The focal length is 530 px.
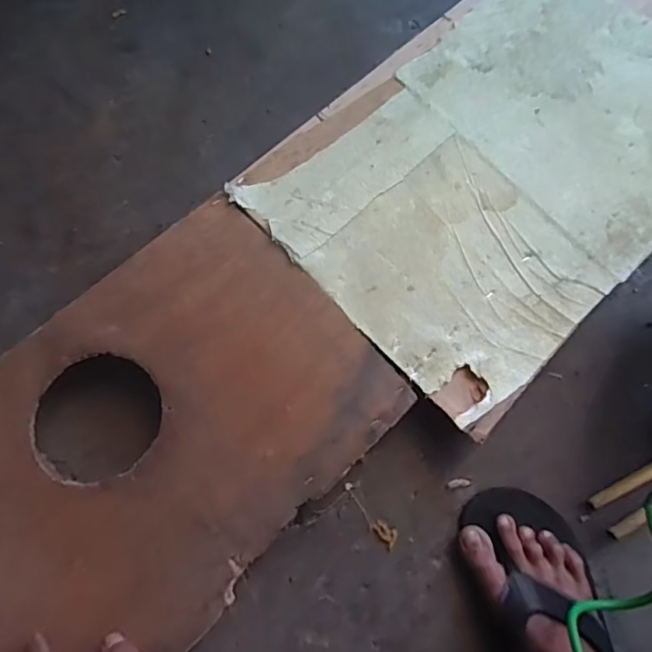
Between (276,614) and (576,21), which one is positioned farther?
(576,21)

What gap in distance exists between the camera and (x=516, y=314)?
58.0cm

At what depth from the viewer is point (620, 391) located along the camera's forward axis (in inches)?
24.07

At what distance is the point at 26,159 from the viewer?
2.284ft

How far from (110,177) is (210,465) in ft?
1.277

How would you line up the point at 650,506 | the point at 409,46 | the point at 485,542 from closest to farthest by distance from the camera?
the point at 650,506
the point at 485,542
the point at 409,46

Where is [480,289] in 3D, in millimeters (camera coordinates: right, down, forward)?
(175, -45, 587)

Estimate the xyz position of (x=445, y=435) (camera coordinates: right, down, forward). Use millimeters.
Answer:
(134, 117, 597)

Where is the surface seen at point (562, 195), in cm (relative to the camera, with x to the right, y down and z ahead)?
(28.8, -16.0, 61.1)

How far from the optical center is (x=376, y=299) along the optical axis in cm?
58.4

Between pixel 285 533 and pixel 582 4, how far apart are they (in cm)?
77.2

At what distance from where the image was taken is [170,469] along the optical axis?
21.67 inches

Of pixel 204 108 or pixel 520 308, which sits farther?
pixel 204 108

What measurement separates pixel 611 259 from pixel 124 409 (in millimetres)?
574

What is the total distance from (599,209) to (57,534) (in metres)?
0.665

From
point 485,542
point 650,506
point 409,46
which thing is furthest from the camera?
point 409,46

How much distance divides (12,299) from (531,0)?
2.531ft

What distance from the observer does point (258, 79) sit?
71.3 cm

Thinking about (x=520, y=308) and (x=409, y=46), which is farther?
(x=409, y=46)

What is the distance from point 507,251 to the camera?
59.6cm

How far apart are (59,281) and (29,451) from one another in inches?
7.85

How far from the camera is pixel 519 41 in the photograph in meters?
0.657

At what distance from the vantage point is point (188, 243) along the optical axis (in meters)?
0.601
